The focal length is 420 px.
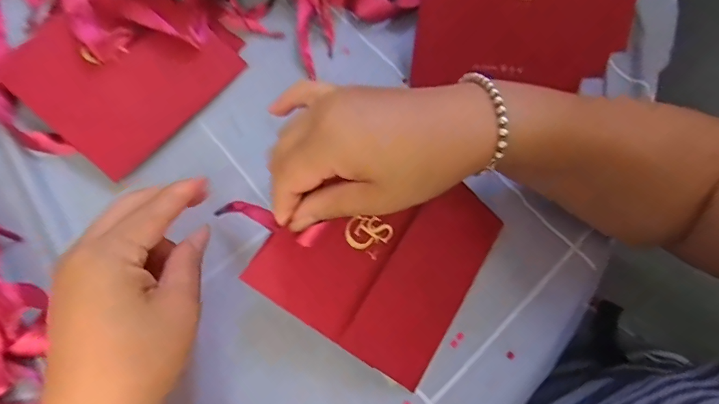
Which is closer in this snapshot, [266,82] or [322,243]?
[322,243]

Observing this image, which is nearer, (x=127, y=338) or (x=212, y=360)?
(x=127, y=338)

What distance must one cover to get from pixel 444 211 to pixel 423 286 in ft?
0.182

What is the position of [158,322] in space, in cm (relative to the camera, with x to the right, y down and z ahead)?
(-9.8, 5.9, 20.4)

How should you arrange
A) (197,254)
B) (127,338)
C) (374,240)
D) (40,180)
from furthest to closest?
(40,180)
(374,240)
(197,254)
(127,338)

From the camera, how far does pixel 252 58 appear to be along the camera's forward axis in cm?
35.5

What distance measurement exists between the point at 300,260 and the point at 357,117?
0.097m

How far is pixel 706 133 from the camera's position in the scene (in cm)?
25.5

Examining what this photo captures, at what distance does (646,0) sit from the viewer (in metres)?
0.481

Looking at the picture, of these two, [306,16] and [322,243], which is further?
[306,16]

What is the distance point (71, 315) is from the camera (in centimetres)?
18.9

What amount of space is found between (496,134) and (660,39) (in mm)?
444

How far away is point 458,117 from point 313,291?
134 mm

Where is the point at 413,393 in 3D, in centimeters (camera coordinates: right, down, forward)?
(3.6, 13.0, 28.2)

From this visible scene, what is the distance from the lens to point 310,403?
284 mm

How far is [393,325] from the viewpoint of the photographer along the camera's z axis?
0.282m

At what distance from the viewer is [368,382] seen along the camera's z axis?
0.288m

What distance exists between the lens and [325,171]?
0.696 ft

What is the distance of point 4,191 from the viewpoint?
310mm

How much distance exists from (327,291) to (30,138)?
26.5 cm

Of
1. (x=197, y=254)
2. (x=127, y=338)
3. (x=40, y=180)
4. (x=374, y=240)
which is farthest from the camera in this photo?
(x=40, y=180)

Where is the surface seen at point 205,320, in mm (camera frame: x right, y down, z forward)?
(-107, 83, 290)

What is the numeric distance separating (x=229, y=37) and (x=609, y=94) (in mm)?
334
